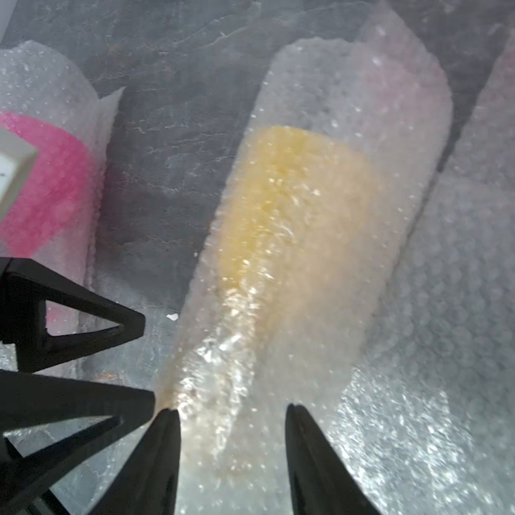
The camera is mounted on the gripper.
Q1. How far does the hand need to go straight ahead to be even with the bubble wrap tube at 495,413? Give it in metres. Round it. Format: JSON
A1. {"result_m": 0.04}

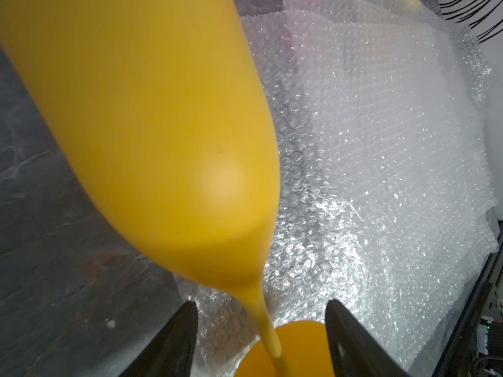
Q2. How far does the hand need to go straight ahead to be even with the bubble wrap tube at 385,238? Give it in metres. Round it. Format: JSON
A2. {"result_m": 0.11}

